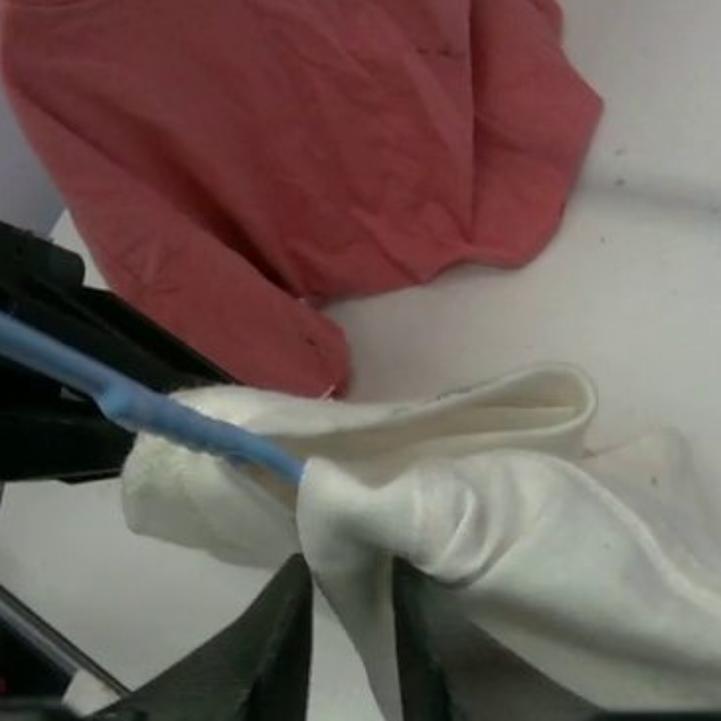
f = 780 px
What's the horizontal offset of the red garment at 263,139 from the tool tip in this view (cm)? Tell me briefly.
For the red garment: 6.0cm to the left.
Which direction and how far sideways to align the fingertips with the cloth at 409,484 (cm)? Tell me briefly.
Approximately 1.0cm to the right.
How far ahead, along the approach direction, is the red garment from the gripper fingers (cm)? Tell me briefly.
Looks like 37.7cm.
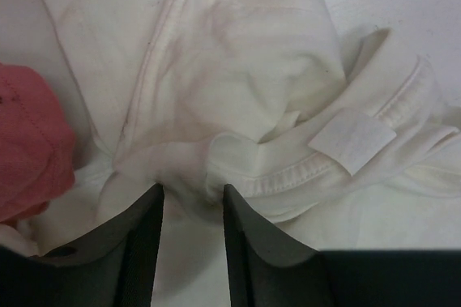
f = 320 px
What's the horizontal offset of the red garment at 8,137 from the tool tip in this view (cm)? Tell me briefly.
For the red garment at 8,137: 7.4cm to the left.
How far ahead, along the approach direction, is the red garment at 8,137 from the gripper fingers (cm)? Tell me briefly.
Looks like 1.3cm.
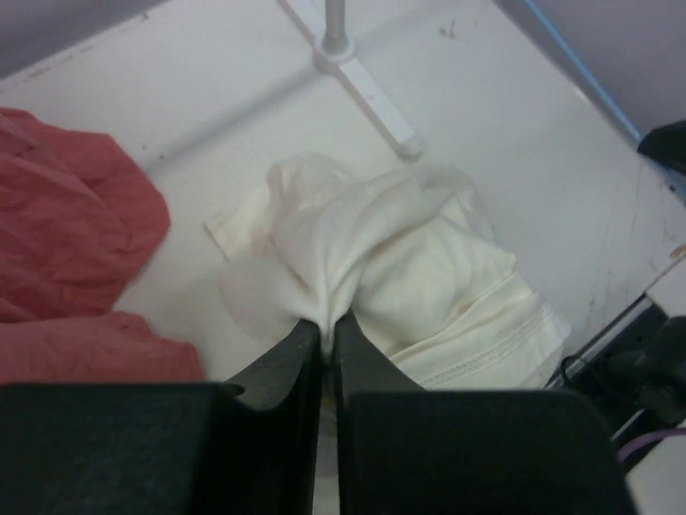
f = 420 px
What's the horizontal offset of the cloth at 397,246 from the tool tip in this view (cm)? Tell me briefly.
For the cloth at 397,246: 2.7cm to the right.
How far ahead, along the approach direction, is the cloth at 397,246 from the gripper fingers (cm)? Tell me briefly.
Looks like 3.2cm.
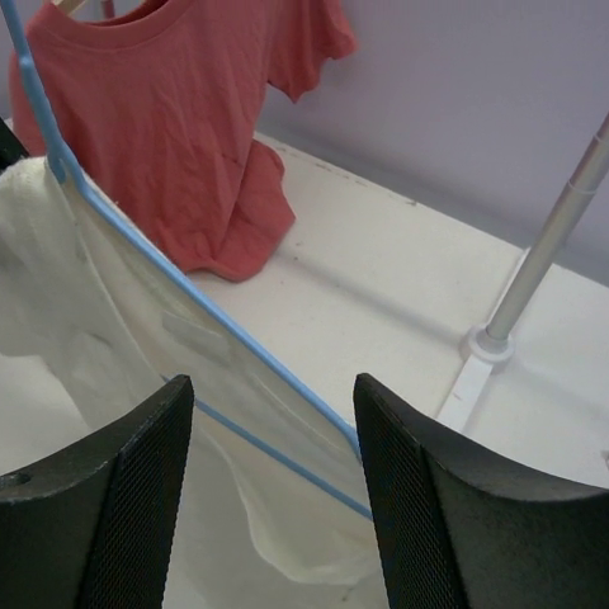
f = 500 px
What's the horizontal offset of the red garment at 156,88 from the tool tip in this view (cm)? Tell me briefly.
For the red garment: 12.2cm to the left.
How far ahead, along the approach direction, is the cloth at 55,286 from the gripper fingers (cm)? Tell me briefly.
Looks like 5.4cm.
